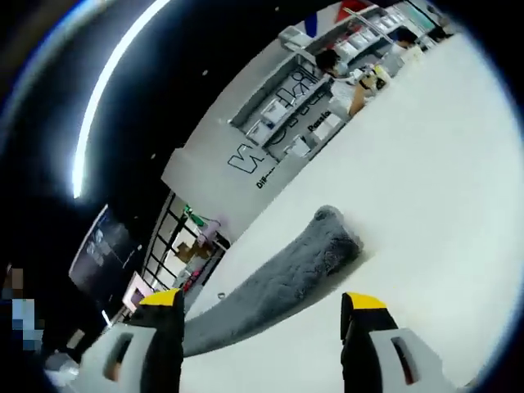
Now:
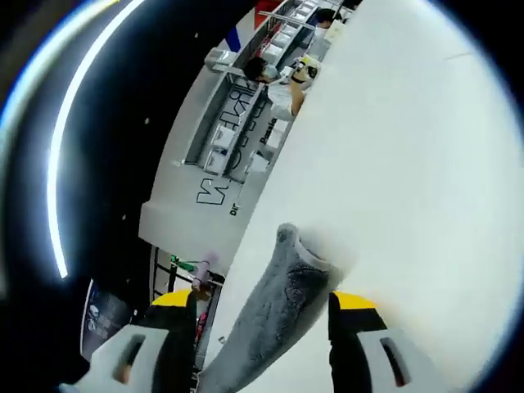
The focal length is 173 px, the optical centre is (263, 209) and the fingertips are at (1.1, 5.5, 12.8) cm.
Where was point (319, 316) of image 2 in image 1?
[340, 286]
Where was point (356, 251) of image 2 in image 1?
[384, 240]
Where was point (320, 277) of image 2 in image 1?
[352, 253]
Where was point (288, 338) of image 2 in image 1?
[306, 298]
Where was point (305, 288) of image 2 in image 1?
[340, 256]
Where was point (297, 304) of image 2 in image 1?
[329, 268]
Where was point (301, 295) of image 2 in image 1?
[335, 260]
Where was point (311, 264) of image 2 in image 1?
[351, 238]
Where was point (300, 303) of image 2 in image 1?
[331, 267]
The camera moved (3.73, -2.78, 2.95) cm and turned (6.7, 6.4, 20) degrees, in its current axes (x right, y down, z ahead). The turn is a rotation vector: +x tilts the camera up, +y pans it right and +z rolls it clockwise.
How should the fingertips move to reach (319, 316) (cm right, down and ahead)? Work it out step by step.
Match in image 1: (340, 286)
Lens distortion: too large to triangulate
Depth ≈ 13.6 cm
Right of the camera ≈ 5.4 cm
Down from the camera ≈ 10.2 cm
From the fingertips = (right, down, depth) - fingertips = (5.4, 10.2, 13.6) - (1.1, 5.5, 12.8) = (4.3, 4.7, 0.8) cm
Between the fingers? no
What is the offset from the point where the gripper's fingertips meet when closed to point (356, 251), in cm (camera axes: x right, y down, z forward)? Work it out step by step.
Match in image 1: (384, 240)
Lens distortion: too large to triangulate
Depth ≈ 13.4 cm
Right of the camera ≈ 8.3 cm
Down from the camera ≈ 3.7 cm
From the fingertips = (right, down, depth) - fingertips = (8.3, 3.7, 13.4) - (1.1, 5.5, 12.8) = (7.2, -1.8, 0.6) cm
Between the fingers? no
